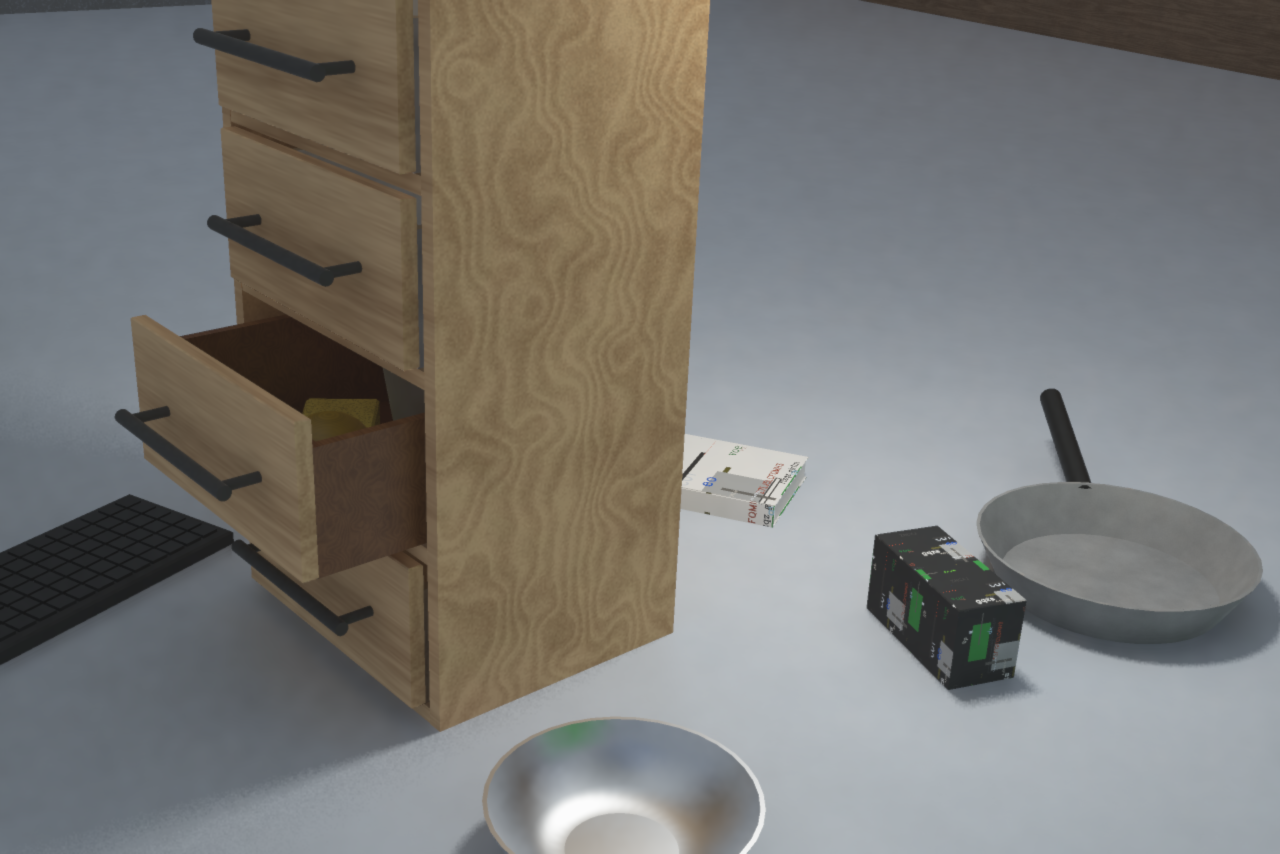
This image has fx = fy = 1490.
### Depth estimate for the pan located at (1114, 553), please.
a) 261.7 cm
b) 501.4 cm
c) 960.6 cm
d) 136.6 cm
d

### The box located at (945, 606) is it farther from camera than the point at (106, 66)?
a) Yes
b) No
b

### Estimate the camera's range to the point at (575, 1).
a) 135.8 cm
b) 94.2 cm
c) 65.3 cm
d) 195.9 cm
b

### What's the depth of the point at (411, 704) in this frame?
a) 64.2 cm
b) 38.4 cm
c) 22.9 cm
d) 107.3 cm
d

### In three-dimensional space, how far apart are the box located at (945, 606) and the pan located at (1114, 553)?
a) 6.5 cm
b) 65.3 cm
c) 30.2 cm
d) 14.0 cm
c

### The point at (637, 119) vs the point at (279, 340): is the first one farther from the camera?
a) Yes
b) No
b

